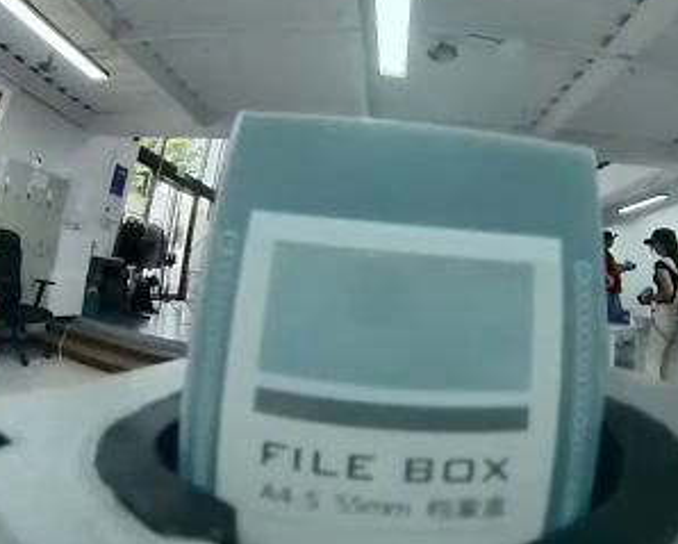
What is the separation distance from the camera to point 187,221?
20.864 feet

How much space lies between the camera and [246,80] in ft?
9.573

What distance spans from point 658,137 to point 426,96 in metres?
2.996

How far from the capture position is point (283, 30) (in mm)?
2129

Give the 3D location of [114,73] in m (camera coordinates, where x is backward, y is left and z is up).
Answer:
(-2.899, 2.406, 1.879)

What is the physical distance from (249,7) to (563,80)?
8.658 feet

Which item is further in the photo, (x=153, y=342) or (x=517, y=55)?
(x=153, y=342)

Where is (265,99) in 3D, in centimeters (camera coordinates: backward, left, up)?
(-324.1, 81.3, 174.3)

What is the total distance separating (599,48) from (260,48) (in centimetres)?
272.4

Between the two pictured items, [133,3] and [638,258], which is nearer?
[133,3]

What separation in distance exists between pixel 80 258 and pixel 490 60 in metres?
4.966

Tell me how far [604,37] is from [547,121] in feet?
4.120

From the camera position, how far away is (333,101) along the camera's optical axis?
3151 millimetres

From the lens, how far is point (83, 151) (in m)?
3.969

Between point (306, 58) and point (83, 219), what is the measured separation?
12.442ft

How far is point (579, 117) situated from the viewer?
2732 millimetres

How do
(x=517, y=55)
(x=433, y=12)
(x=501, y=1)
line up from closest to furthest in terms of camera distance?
1. (x=501, y=1)
2. (x=433, y=12)
3. (x=517, y=55)

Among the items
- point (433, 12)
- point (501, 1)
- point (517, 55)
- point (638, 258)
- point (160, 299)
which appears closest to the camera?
point (501, 1)

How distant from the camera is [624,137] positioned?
2946mm

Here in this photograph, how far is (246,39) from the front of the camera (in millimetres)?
2279

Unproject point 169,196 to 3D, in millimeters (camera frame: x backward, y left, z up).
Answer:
(-5874, 3063, 1226)

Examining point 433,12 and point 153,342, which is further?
point 153,342

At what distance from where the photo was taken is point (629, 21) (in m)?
1.381
